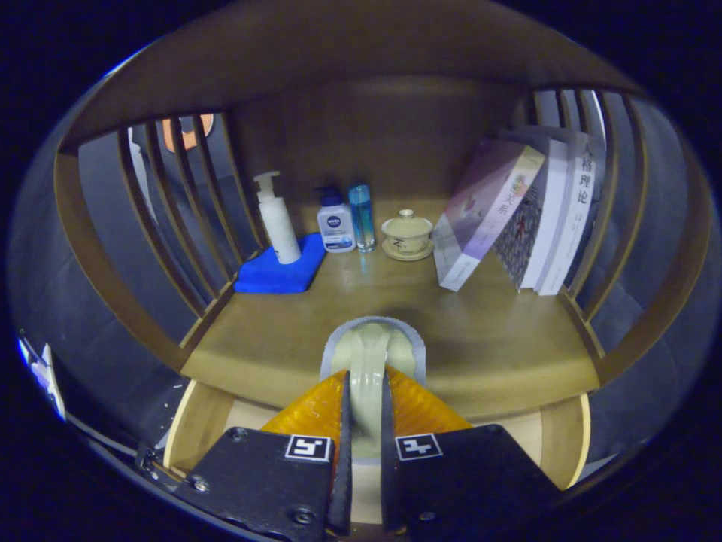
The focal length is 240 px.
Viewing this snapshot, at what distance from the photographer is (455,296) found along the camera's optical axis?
1.025 feet

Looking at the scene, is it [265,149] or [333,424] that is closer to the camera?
[333,424]

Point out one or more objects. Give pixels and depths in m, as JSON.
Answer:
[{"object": "open drawer", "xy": [204, 421], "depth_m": 0.219}, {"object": "lidded cup", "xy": [408, 233], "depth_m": 0.359}, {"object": "pump bottle", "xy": [275, 222], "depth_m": 0.372}, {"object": "small white bottle", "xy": [335, 226], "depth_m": 0.408}, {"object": "wooden countertop", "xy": [501, 339], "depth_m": 0.238}, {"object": "blue tray", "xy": [275, 277], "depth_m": 0.365}]

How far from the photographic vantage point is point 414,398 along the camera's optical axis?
0.099m

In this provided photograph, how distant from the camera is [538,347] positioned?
0.214m

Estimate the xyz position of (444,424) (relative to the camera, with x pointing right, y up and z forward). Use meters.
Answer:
(0.034, -0.071, 0.074)

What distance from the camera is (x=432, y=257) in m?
0.400

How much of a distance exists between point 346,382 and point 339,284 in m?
0.251

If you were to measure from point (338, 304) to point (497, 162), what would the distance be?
1.007 feet

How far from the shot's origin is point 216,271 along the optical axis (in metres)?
0.358

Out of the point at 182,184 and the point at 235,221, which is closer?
the point at 182,184

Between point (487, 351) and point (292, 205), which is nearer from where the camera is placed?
point (487, 351)

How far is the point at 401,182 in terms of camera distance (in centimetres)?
38.3

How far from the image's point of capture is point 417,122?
30.5 cm

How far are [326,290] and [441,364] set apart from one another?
0.203 m

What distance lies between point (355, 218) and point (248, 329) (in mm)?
260

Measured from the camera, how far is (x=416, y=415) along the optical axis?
84 mm

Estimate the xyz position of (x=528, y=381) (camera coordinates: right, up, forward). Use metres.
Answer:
(0.176, -0.133, 0.182)
